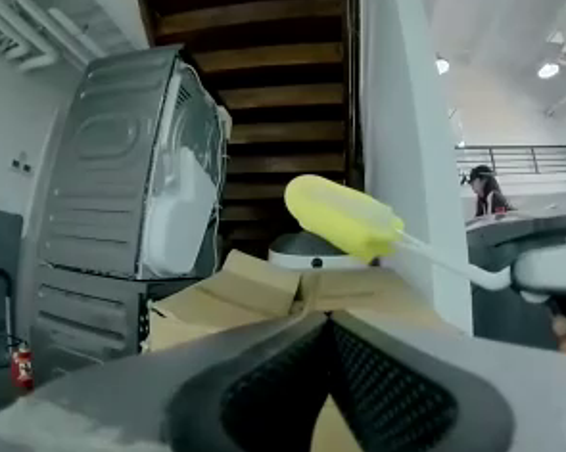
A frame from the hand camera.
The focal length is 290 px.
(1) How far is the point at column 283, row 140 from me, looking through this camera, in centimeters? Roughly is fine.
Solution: 198 centimeters or so.
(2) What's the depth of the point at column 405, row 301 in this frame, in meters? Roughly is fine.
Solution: It's about 0.60 meters away.
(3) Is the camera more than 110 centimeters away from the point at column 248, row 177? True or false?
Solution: true
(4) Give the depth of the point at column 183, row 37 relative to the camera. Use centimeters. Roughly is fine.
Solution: It's about 153 centimeters away.
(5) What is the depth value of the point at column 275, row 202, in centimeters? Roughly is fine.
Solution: 261 centimeters, roughly.
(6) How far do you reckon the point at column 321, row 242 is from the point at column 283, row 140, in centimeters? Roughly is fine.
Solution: roughly 91 centimeters
